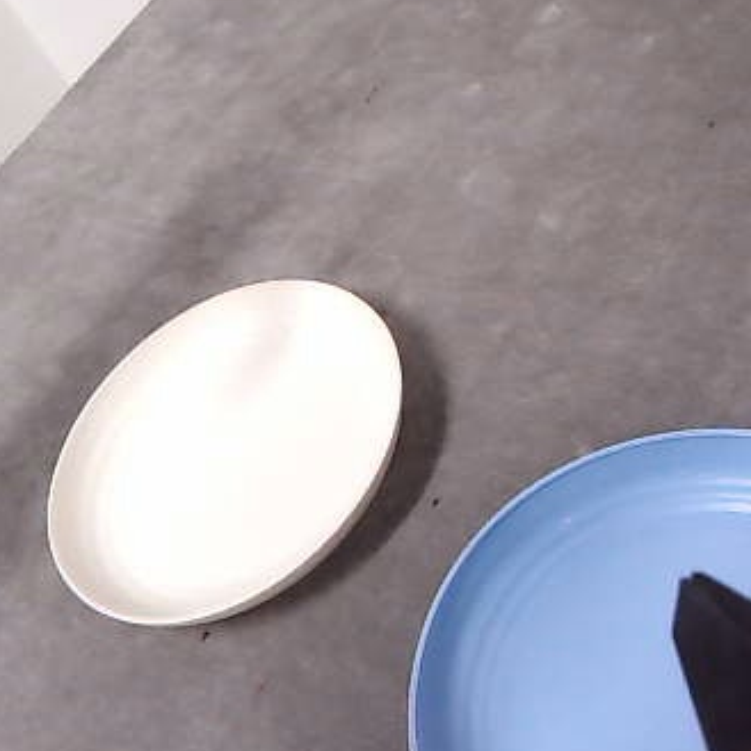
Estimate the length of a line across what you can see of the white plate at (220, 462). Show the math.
True span ≈ 19.4 cm
Opposite edges: (82, 598), (371, 309)
Apparent span = √((371 - 82)² + (598 - 309)²) = 409 px
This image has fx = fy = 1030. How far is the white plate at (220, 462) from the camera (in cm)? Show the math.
Depth = focal length × true span / apparent span = 1030 × 19.4 / 409 = 48.9 cm
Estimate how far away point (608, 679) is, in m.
0.364
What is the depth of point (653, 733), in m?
0.348
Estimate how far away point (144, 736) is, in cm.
44.9
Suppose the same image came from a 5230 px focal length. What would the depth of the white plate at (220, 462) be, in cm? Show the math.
Depth = focal length × true span / apparent span = 5230 × 19.4 / 409 = 248.1 cm
